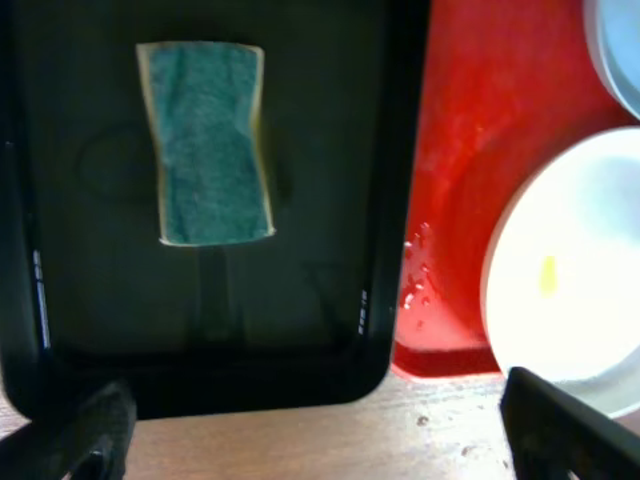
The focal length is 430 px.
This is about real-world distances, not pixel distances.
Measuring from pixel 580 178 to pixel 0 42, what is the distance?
0.314 metres

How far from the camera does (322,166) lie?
0.777 feet

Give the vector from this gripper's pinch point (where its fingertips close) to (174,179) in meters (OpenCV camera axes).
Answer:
(-0.068, -0.062, 0.108)

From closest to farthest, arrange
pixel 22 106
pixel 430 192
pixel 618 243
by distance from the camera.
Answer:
1. pixel 22 106
2. pixel 430 192
3. pixel 618 243

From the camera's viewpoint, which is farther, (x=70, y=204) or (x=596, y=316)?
(x=596, y=316)

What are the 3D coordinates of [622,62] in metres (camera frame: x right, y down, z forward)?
(0.180, -0.106, 0.255)

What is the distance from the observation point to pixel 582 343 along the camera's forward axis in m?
0.302

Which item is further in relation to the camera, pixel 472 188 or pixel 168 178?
pixel 472 188

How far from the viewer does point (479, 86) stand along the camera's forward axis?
0.246m

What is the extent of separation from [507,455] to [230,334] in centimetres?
24.1

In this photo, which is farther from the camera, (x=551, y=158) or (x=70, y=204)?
(x=551, y=158)

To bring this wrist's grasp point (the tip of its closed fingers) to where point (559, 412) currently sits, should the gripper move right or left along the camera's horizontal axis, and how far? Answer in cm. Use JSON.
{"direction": "right", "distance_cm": 4.2}

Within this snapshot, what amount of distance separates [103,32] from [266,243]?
0.420 feet

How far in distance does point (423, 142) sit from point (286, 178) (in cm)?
8.2

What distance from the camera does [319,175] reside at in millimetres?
238

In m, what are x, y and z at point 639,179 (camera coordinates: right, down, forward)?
(0.208, -0.040, 0.279)

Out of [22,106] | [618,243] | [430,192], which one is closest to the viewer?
[22,106]

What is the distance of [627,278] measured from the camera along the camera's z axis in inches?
11.71

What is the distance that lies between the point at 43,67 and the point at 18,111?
0.077 ft

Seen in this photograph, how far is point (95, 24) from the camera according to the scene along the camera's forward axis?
7.81 inches

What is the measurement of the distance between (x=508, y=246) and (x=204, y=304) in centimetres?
18.6

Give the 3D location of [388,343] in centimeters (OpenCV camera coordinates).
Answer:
(3.8, 5.7, 24.1)

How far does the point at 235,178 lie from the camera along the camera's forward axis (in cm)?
20.7

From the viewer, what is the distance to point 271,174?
23.2 cm

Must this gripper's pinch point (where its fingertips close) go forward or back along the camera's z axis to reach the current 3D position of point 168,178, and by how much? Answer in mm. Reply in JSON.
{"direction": "forward", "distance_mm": 108}

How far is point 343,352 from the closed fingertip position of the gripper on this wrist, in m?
0.177

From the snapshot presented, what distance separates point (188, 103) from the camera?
19.4cm
